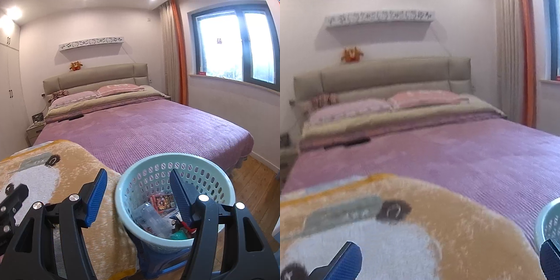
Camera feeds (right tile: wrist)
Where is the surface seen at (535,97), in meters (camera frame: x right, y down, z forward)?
(1.252, -0.515, 2.218)

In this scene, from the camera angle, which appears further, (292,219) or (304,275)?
(292,219)

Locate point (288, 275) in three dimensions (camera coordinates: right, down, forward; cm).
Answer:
(-17.8, 15.8, 21.0)

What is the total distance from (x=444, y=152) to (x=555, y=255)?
3.531 ft

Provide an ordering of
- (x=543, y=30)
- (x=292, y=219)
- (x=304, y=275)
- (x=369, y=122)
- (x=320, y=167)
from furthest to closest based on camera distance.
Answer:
(x=543, y=30)
(x=369, y=122)
(x=320, y=167)
(x=292, y=219)
(x=304, y=275)

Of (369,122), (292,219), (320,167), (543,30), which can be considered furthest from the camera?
(543,30)

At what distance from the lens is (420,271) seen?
0.213m

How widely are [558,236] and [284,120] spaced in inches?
96.62

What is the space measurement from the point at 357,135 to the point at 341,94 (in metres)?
0.690

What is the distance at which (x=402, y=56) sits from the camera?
7.655 feet

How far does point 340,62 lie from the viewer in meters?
2.129

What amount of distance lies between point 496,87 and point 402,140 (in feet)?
6.023

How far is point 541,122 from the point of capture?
7.179ft

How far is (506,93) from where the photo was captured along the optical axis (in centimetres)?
254.2

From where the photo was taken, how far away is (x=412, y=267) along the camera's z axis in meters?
0.219

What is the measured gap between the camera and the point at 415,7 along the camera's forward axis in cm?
224.1

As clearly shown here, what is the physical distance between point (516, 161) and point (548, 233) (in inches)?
26.97

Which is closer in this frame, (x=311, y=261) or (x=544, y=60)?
(x=311, y=261)

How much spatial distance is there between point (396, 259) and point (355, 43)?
2334 mm

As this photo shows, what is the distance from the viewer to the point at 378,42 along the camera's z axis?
221.7 cm

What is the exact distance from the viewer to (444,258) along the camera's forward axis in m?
0.227

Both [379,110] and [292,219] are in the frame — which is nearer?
[292,219]

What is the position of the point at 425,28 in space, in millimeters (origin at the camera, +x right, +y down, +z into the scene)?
(25, -1289, 2336)
